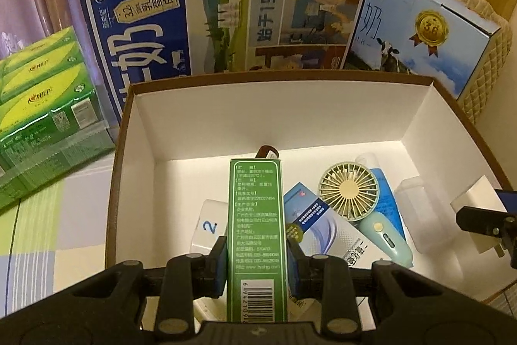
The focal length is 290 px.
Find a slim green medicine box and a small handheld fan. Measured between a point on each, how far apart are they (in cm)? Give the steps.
Slim green medicine box: pixel (258, 233), depth ≈ 14.3 cm
Small handheld fan: pixel (358, 206), depth ≈ 26.9 cm
Difference in the image plane ≈ 9.8 cm
Depth difference = 26.9 - 14.3 = 12.6 cm
Straight-line distance = √(difference in the image plane² + depth difference²) = √(9.8² + 12.6²) = 16.0 cm
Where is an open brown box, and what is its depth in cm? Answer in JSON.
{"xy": [138, 129], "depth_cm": 25.6}
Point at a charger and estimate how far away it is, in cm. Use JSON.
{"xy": [478, 198], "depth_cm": 17.1}
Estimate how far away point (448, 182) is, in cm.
29.5
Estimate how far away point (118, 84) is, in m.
0.266
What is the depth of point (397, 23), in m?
0.311
